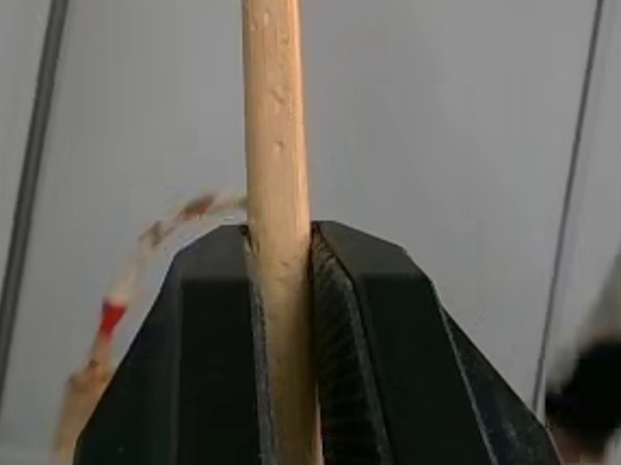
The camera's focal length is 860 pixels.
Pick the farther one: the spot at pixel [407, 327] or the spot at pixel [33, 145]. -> Of the spot at pixel [407, 327] and the spot at pixel [33, 145], the one farther from the camera is the spot at pixel [33, 145].
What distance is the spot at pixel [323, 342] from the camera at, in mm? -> Looking through the camera, the spot at pixel [323, 342] is about 81 mm away.
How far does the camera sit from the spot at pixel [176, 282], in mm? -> The z-distance from the camera to the spot at pixel [176, 282] is 78 mm.
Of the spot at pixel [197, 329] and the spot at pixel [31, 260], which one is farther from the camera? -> Depth comparison of the spot at pixel [31, 260] and the spot at pixel [197, 329]: the farther is the spot at pixel [31, 260].
